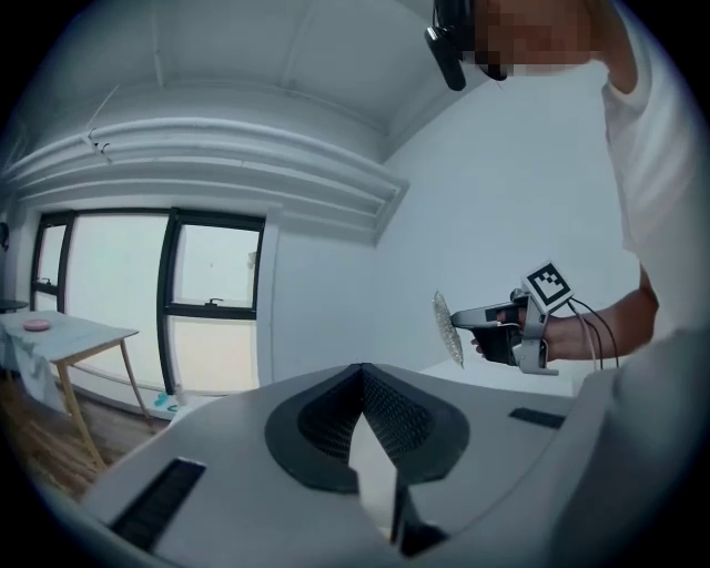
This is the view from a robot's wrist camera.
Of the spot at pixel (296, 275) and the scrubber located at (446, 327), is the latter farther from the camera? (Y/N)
N.
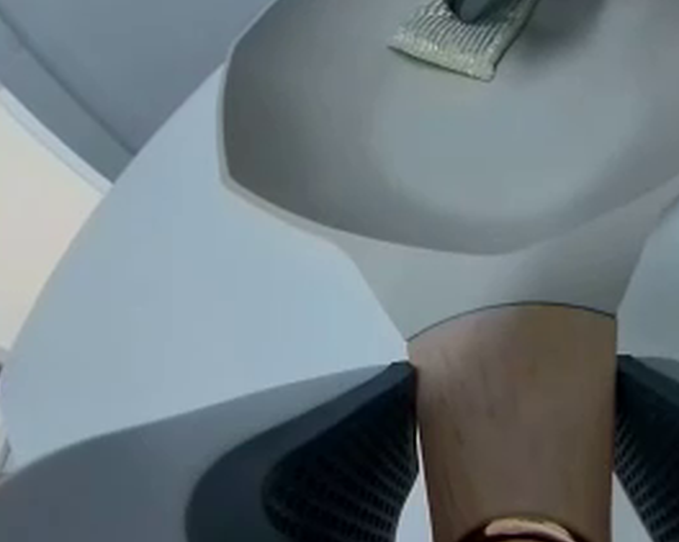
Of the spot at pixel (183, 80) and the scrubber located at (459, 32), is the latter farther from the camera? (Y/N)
N.
